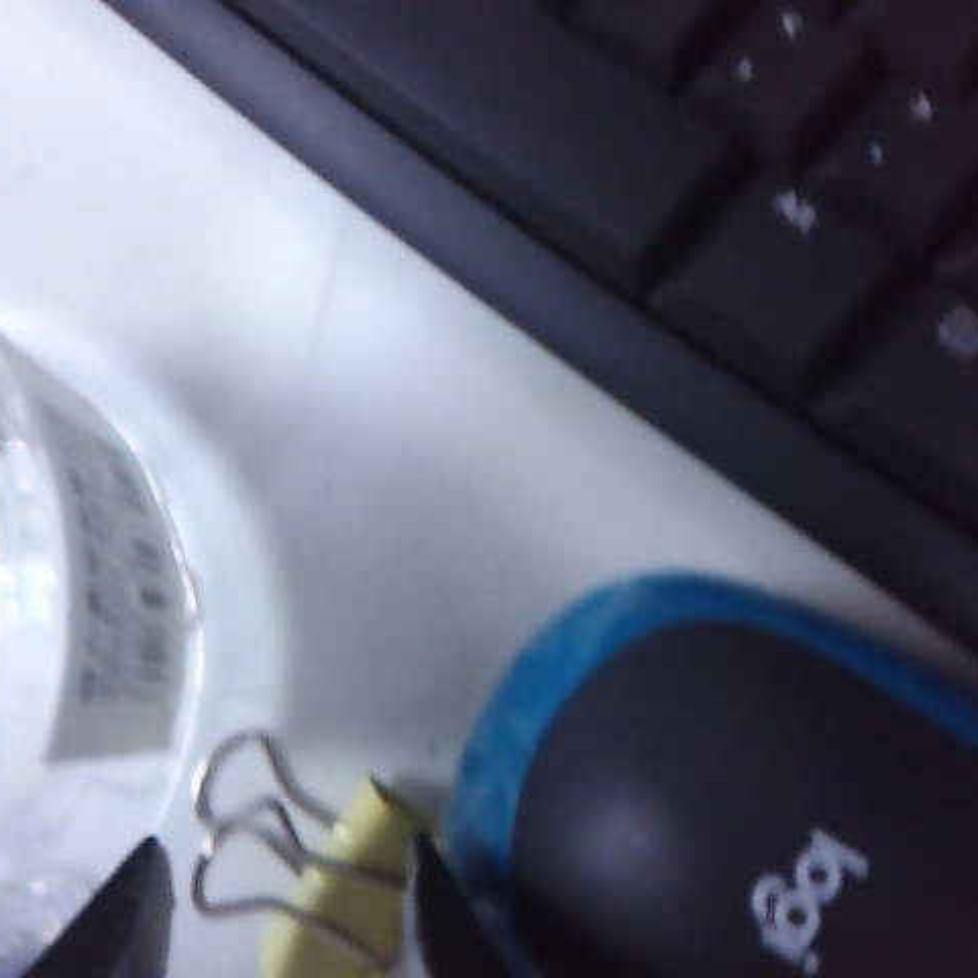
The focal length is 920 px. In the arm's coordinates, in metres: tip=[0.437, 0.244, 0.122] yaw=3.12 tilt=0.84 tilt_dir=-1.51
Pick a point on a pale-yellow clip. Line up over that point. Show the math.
Pale-yellow clip: at (339, 897)
Where the gripper would land: (338, 826)
Error right in the image: about 0.001 m
Error up in the image: about -0.009 m
Image right, in the arm's axes = (cos(yaw), sin(yaw)) = (cos(3.12), sin(3.12)) = (-1.000, 0.022)
Image up, in the arm's axes = (-sin(yaw), cos(yaw)) = (-0.022, -1.000)
Move = error right * image right + error up * image up = 0.001 * (-1.000, 0.022) + (-0.009) * (-0.022, -1.000) = (-0.001, 0.009) m
Target = tip + move = (0.437, 0.244) + (-0.001, 0.009) = (0.436, 0.253) m
Length of the move = sqrt((-0.001)^2 + 0.009^2) = 0.009 m
Lined up to begin with (within 0.02 m)? 0.009 < 0.02, so yes
